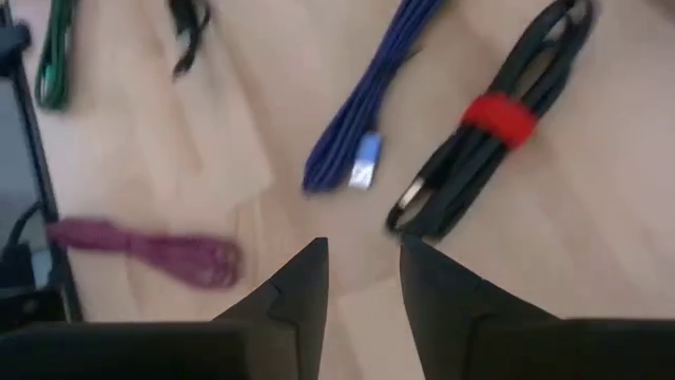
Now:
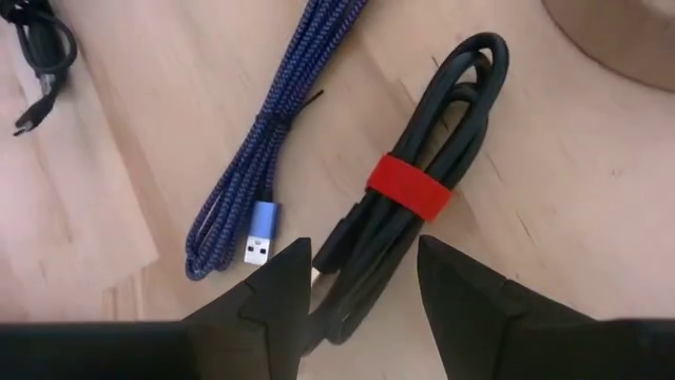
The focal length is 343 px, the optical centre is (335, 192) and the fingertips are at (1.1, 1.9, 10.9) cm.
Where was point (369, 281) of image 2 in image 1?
[457, 200]
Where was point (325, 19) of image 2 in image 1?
out of view
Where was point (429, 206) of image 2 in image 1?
[516, 135]
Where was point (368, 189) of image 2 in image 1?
[463, 122]
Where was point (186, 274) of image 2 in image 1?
[301, 194]
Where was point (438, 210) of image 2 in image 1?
[524, 139]
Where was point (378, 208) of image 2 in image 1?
[470, 139]
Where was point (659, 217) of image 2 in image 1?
out of view
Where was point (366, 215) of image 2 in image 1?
[460, 145]
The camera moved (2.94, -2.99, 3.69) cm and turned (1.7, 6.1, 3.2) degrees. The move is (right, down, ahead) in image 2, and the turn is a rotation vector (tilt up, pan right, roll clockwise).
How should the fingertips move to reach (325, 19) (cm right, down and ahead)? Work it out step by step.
In image 1: out of view, so can't triangulate
Estimated depth ~ 14.8 cm
Right of the camera = (x - centre x) * depth / focal length = (325 - 335) * 14.8 / 343 = -0.4 cm
Down from the camera = (y - centre y) * depth / focal length = (19 - 192) * 14.8 / 343 = -7.5 cm
From the fingertips = (right, down, depth) - fingertips = (-0.4, -7.5, 14.8) - (1.1, 1.9, 10.9) = (-1.5, -9.4, 3.9) cm
Between the fingers? no
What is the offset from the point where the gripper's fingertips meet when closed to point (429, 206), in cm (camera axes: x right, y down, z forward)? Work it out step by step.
In image 1: (516, 135)
Lens distortion: small
Corrected for the turn = (516, 135) rotated by (-1.7, -6.1, -3.2) degrees = (468, 139)
Parallax in y = 139 - 206 = -67 px
Pixels from centre = 139 - 192 = -53 px
Depth = (focal length * move down - pixels from centre * move ahead) / parallax = (343 * (-2.99) - (-53) * 3.69) / (-67) = (-1025.57 - (-195.57)) / (-67) = -830 / (-67) = 12.4 cm
Right of the camera = (x - centre x) * depth / focal length = (429 - 335) * 12.4 / 343 = 3.4 cm
Down from the camera = (y - centre y) * depth / focal length = (206 - 192) * 12.4 / 343 = 0.5 cm
From the fingertips = (right, down, depth) - fingertips = (3.4, 0.5, 12.4) - (1.1, 1.9, 10.9) = (2.3, -1.4, 1.5) cm
Between the fingers? no
